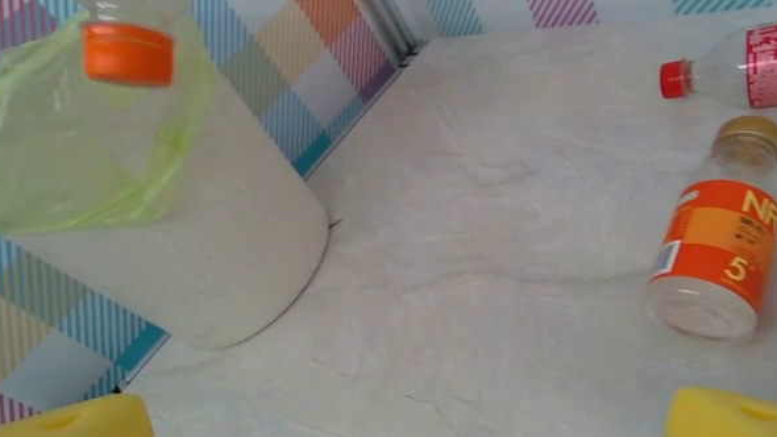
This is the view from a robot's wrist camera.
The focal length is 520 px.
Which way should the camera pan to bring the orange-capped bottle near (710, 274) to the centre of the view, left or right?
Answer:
right
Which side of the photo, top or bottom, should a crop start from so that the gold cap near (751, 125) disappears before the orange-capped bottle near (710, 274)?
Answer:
top
